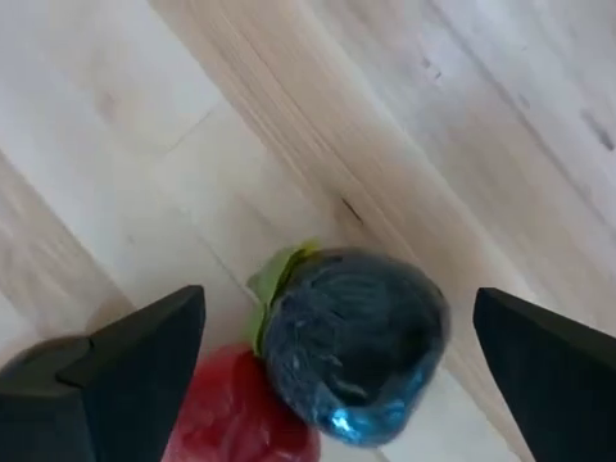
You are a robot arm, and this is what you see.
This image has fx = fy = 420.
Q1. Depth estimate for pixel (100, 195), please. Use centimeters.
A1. 16.9

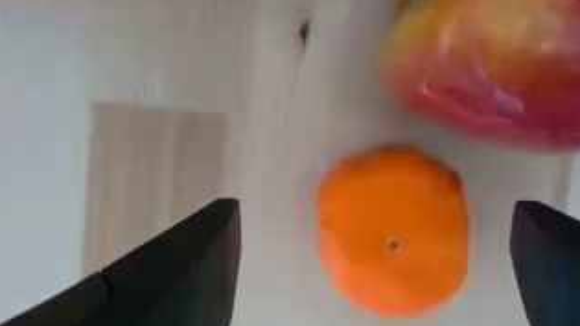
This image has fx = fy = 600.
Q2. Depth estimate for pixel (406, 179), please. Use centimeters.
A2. 14.0

